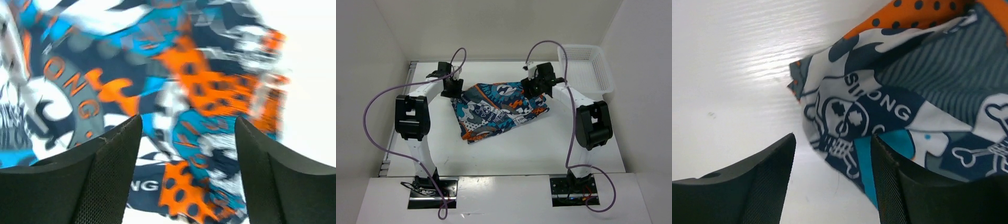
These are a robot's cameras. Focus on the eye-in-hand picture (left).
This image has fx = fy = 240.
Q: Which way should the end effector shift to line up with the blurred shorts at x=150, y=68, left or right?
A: Left.
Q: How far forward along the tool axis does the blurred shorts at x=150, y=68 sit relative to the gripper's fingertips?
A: About 88 millimeters.
